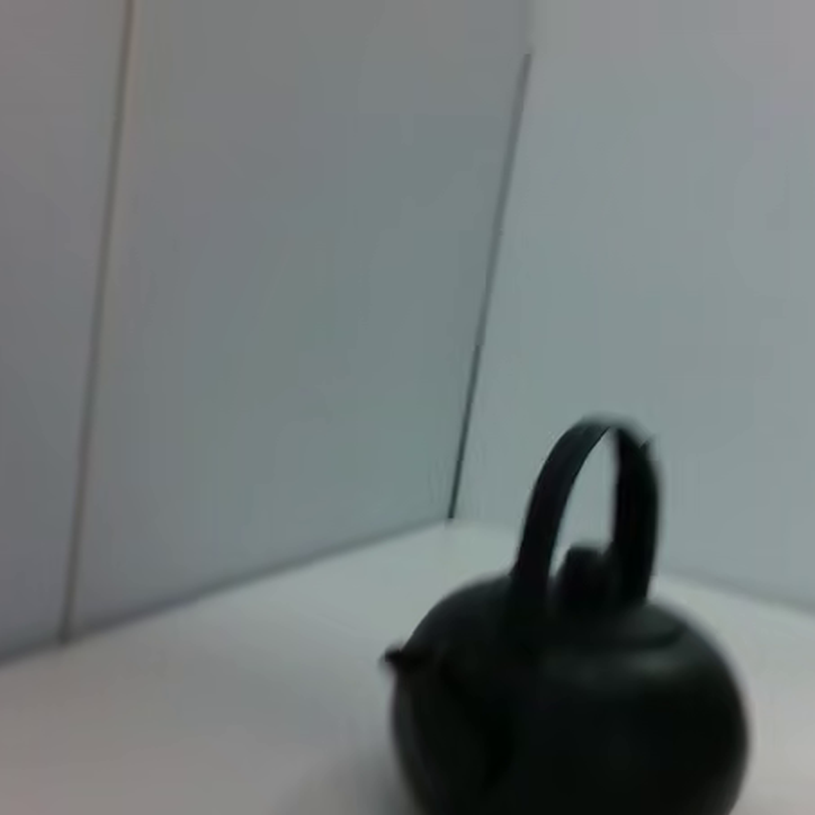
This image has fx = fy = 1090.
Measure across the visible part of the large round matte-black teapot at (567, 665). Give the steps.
Real span ≈ 11.4 cm
Edges: (394, 730), (685, 621)
Apparent span = √((685 − 394)² + (730 − 621)²) = 311 px
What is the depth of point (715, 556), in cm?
79.7
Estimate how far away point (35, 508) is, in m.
0.500
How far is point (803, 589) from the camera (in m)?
0.769
